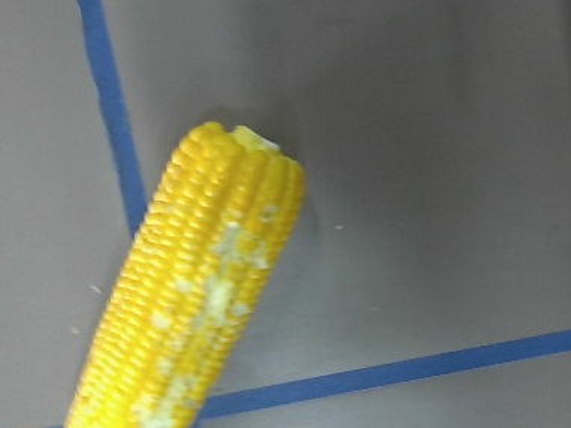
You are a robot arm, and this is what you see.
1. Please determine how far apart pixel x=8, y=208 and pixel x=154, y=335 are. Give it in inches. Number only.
3.6
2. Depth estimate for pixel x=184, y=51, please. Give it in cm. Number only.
28.5
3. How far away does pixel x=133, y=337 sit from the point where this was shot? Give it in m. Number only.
0.261
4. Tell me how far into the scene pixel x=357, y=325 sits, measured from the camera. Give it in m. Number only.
0.304
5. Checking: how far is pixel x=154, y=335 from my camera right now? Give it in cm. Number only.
25.8
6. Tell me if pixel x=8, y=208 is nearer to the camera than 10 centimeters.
no
